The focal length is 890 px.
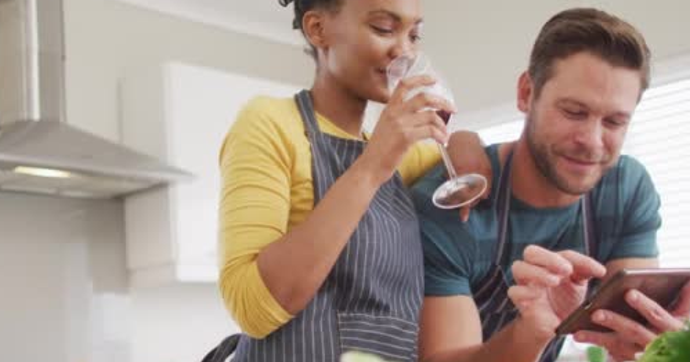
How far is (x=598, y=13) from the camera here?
1.39 meters

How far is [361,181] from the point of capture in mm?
1065

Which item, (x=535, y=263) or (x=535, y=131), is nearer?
(x=535, y=263)

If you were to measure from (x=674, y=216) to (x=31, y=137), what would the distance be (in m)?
2.49

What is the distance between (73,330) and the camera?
11.4ft

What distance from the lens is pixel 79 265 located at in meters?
3.55

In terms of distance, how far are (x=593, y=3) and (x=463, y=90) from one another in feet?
2.44

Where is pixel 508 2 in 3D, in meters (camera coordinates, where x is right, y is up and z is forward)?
(0.77, 0.85, 4.22)

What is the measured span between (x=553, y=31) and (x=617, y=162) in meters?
0.23

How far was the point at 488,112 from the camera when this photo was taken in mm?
4220

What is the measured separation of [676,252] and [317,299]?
2845 mm

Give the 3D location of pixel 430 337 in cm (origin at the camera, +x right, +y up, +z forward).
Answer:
(11, -21, 117)

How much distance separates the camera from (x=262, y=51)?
445cm

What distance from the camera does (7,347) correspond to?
3.30 metres

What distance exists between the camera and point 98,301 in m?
3.57

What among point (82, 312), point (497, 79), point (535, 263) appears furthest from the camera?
point (497, 79)

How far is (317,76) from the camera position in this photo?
1335mm

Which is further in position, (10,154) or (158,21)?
(158,21)

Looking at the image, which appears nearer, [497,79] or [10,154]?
[10,154]

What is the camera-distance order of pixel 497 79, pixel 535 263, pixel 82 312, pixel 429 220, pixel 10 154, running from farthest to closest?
1. pixel 497 79
2. pixel 82 312
3. pixel 10 154
4. pixel 429 220
5. pixel 535 263

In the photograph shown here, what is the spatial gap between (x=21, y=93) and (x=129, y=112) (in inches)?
20.5

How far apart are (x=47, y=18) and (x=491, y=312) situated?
2648 mm

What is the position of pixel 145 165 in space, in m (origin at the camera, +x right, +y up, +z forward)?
(-0.72, 0.06, 3.23)
